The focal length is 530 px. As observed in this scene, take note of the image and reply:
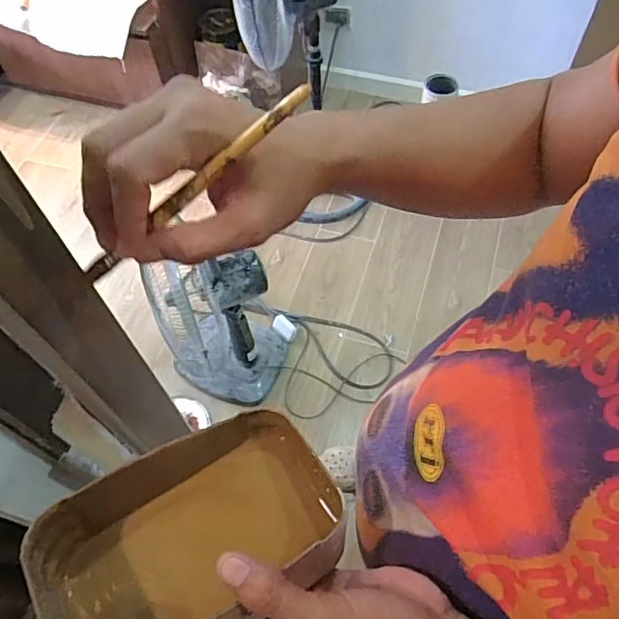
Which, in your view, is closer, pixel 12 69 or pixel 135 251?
pixel 135 251

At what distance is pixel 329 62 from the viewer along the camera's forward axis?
2.240m

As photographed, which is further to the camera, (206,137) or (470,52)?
(470,52)

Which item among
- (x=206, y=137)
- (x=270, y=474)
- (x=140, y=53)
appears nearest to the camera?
(x=206, y=137)

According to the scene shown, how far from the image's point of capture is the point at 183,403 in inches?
54.13

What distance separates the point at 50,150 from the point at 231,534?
89.15 inches

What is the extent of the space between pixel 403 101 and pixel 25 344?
2254mm

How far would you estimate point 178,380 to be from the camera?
1630 millimetres

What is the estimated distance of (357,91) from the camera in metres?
2.299

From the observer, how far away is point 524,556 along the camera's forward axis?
0.277 m

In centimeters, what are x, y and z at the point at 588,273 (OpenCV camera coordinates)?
(14.1, -1.8, 26.9)

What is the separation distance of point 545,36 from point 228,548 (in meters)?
2.250

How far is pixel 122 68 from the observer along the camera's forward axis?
79.72 inches

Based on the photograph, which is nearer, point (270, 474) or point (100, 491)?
point (100, 491)

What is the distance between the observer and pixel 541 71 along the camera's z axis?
2131 millimetres

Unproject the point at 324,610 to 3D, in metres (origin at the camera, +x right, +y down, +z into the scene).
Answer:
(0.008, 0.157, 0.277)

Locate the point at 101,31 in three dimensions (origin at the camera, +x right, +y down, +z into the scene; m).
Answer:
(-0.775, -1.037, 2.026)

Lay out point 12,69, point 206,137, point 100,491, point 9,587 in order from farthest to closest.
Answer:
point 12,69 → point 9,587 → point 100,491 → point 206,137

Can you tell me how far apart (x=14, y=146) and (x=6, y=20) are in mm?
501

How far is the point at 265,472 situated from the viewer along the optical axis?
386 millimetres

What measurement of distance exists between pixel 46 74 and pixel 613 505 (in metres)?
2.523

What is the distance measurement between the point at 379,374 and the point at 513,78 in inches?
55.38

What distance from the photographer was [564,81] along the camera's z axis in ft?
1.272
